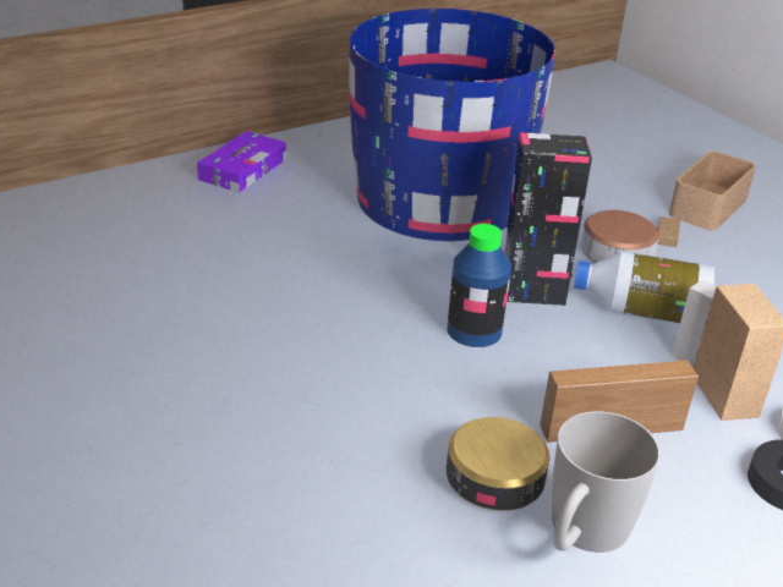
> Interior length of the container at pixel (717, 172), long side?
108 mm
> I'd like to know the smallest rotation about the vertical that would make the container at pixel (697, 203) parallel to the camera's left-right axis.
53°
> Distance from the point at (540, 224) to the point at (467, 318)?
126 mm
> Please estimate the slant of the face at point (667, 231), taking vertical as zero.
88°
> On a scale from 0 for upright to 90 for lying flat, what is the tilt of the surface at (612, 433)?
2°
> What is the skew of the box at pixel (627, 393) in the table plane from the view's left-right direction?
11°
